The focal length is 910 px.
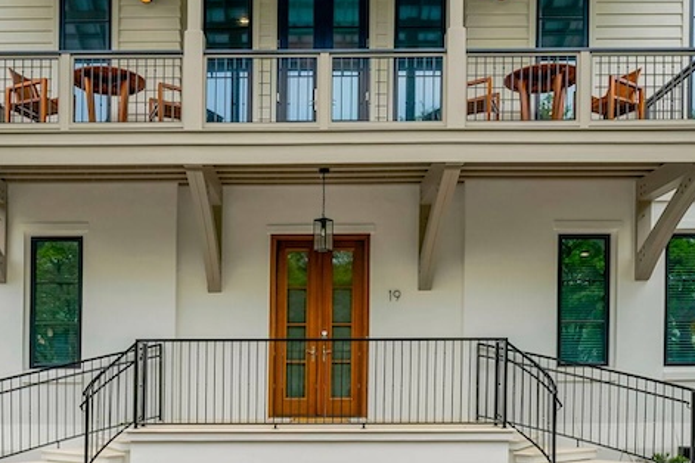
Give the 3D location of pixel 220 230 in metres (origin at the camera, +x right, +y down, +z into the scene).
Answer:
(-1.59, -0.01, 11.25)

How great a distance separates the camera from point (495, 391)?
10.8 m

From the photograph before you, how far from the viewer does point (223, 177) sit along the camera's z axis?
10970 mm

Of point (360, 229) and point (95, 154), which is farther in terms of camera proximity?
point (360, 229)

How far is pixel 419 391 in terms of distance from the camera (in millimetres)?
11257

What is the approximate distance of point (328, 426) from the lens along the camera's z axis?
990 cm

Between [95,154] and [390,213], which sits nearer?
[95,154]

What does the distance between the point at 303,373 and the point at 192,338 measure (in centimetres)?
144

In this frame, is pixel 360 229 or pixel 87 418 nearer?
pixel 87 418

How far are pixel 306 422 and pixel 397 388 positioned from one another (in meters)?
1.46

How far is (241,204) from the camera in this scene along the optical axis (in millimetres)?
11284

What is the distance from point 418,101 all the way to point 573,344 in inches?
147

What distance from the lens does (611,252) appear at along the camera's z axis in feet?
38.1

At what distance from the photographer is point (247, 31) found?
11317 millimetres

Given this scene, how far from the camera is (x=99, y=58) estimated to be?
9.74 m

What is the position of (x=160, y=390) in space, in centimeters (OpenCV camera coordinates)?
(-225, 189, 1088)

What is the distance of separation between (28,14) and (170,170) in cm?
294

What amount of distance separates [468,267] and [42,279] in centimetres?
533

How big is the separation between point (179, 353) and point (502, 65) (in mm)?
5220

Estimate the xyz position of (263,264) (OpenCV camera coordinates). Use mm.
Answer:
(-1057, 404, 11284)

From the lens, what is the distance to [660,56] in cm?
1127
